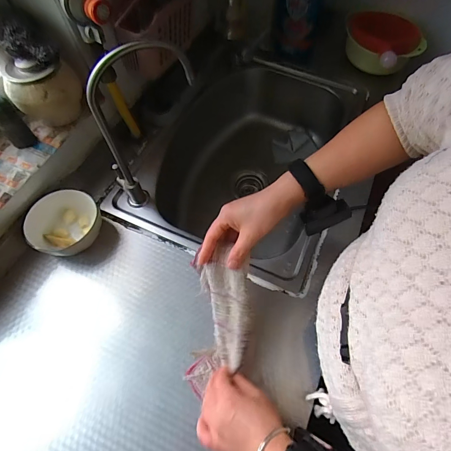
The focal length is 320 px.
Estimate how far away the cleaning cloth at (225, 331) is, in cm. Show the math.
Opposite edges: (225, 243), (202, 399)
Real size: about 23.1 cm
Apparent size = sqrt((225 - 202)^2 + (399 - 243)^2) = 158 px
Distance = focal length * real size / apparent size = 320 * 23.1 / 158 = 46.8 cm
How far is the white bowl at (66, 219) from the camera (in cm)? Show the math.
Opposite edges: (23, 223), (101, 223)
Real size: about 13.9 cm
Apparent size = 101 - 23 = 78 px
Distance = focal length * real size / apparent size = 320 * 13.9 / 78 = 57.0 cm
